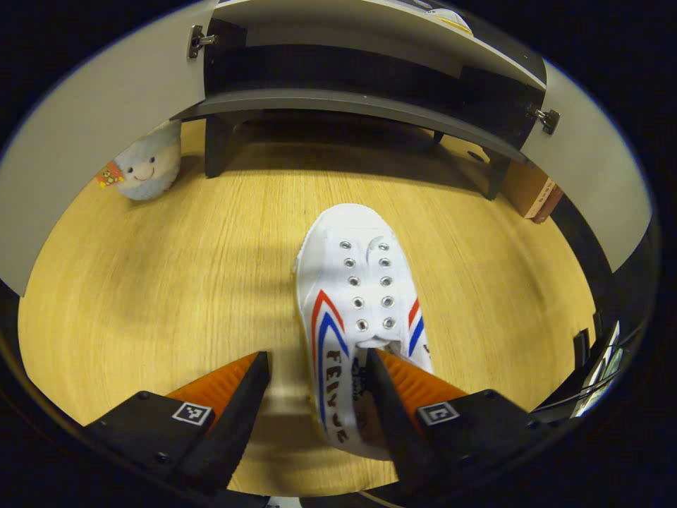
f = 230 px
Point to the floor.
(x=160, y=282)
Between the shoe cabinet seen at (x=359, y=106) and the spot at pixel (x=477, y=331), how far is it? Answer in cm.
Approximately 27.5 cm.
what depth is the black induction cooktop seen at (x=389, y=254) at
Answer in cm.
No black induction cooktop in view.
